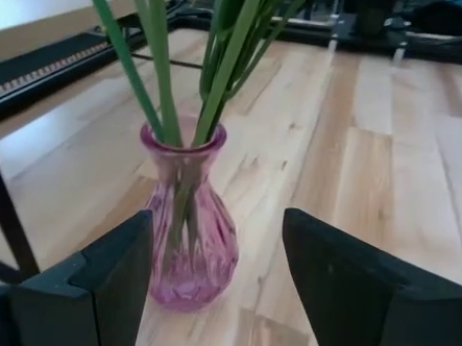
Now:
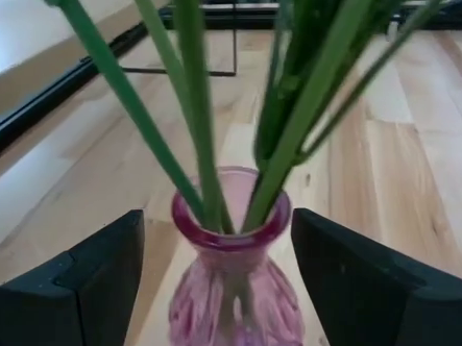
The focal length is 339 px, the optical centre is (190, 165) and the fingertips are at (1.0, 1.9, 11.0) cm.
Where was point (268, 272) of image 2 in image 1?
[211, 191]
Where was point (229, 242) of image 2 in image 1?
[179, 149]
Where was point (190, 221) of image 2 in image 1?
[152, 139]
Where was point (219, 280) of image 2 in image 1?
[172, 188]
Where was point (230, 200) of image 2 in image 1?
[183, 126]
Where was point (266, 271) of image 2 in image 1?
[209, 189]
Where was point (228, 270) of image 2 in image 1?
[180, 180]
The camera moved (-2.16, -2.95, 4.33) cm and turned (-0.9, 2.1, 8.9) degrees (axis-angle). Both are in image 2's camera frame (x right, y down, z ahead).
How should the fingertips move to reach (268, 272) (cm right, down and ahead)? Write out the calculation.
Match in image 1: (211, 191)
Lens distortion: small
Without the rotation = (211, 191) rotated by (0.9, -2.1, -8.9) degrees = (202, 183)
Parallax in y = 183 - 272 = -89 px
Pixels from centre = 183 - 165 = 18 px
Depth = (focal length * move down - pixels from centre * move ahead) / parallax = (339 * (-2.95) - 18 * 4.33) / (-89) = (-1000.05 - 77.94) / (-89) = -1077.99 / (-89) = 12.1 cm
Right of the camera = (x - centre x) * depth / focal length = (268 - 190) * 12.1 / 339 = 2.8 cm
Down from the camera = (y - centre y) * depth / focal length = (272 - 165) * 12.1 / 339 = 3.8 cm
From the fingertips = (right, down, depth) - fingertips = (2.8, 3.8, 12.1) - (1.0, 1.9, 11.0) = (1.8, 1.9, 1.1) cm
Between the fingers? no
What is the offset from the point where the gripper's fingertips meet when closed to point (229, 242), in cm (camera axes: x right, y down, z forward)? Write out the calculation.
Match in image 1: (179, 149)
Lens distortion: small
Without the rotation = (179, 149) rotated by (0.9, -2.1, -8.9) degrees = (164, 147)
Parallax in y = 147 - 242 = -95 px
Pixels from centre = 147 - 165 = -18 px
Depth = (focal length * move down - pixels from centre * move ahead) / parallax = (339 * (-2.95) - (-18) * 4.33) / (-95) = (-1000.05 - (-77.94)) / (-95) = -922.11 / (-95) = 9.7 cm
Right of the camera = (x - centre x) * depth / focal length = (229 - 190) * 9.7 / 339 = 1.1 cm
Down from the camera = (y - centre y) * depth / focal length = (242 - 165) * 9.7 / 339 = 2.2 cm
From the fingertips = (right, down, depth) - fingertips = (1.1, 2.2, 9.7) - (1.0, 1.9, 11.0) = (0.1, 0.3, -1.3) cm
Between the fingers? yes
